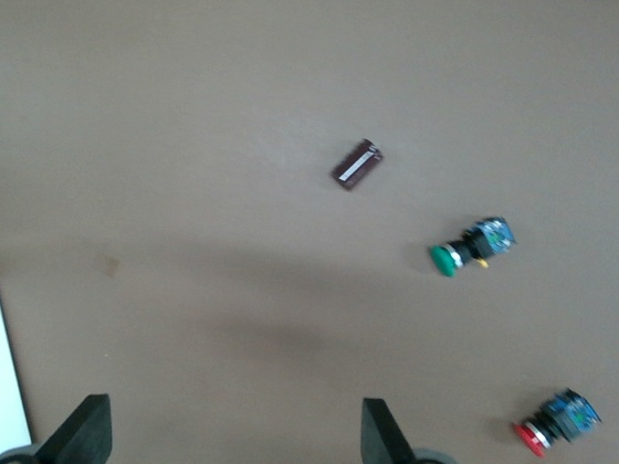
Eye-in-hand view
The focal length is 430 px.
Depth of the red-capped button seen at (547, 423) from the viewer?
approximately 472 millimeters
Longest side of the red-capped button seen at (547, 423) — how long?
approximately 81 millimeters
